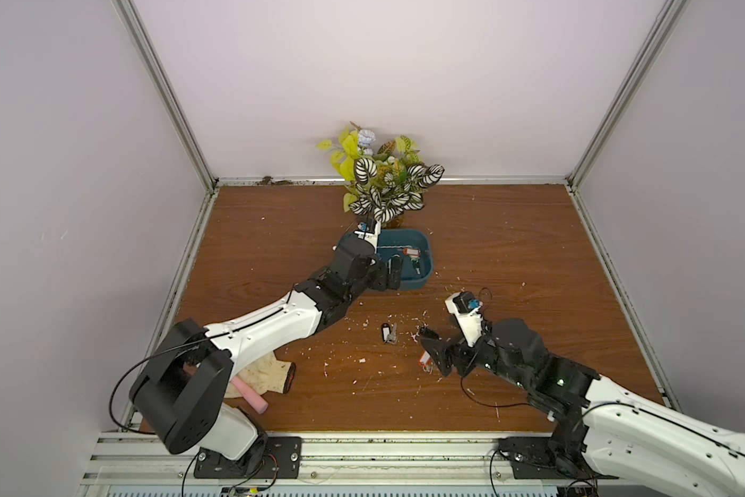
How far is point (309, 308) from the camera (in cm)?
59.8
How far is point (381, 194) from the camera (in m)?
0.892
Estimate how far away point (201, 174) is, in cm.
122.2
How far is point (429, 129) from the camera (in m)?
1.124
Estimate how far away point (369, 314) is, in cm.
94.9
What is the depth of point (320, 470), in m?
0.746
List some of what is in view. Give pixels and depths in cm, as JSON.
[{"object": "black tag key", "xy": [388, 333], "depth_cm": 91.4}]
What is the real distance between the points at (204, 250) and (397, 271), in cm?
61.8
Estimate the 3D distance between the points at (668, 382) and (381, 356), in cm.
67.0
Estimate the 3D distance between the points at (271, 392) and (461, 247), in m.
0.608
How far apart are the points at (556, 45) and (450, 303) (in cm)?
72.1
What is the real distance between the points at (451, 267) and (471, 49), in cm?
57.0
